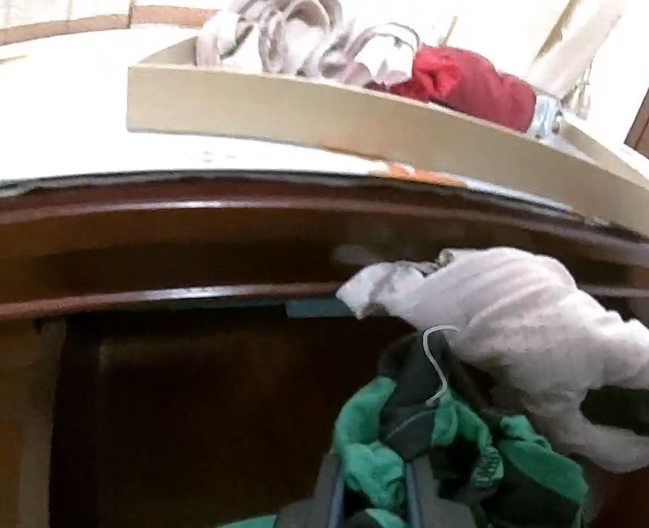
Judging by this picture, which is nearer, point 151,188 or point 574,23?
point 151,188

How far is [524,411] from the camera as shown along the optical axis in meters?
0.166

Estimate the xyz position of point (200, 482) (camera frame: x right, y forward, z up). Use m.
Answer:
(-0.070, 0.209, -0.112)

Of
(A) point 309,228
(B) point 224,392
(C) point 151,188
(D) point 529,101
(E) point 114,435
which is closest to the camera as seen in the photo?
(C) point 151,188

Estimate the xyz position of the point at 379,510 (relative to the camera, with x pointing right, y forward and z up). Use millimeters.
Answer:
(12, 88, -55)

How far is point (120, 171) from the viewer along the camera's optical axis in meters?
0.137

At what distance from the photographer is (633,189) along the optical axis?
204 millimetres

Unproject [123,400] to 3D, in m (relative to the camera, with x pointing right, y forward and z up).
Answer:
(-0.125, 0.241, -0.077)

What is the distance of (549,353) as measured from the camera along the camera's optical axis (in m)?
0.145

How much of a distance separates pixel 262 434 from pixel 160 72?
0.653 ft

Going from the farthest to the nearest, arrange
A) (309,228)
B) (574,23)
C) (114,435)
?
(574,23)
(114,435)
(309,228)

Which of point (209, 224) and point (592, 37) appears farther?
point (592, 37)

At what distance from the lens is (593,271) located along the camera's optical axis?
0.786 feet

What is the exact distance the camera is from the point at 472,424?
11.7 centimetres

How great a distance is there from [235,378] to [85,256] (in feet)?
0.507

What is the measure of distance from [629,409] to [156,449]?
9.29 inches

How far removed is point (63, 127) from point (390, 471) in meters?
0.202

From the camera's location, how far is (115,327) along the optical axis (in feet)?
0.949

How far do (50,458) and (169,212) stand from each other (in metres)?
0.095

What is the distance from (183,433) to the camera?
9.17 inches

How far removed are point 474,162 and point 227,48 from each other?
157 mm

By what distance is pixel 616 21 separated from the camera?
679mm

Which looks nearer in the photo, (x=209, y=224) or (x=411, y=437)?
(x=411, y=437)
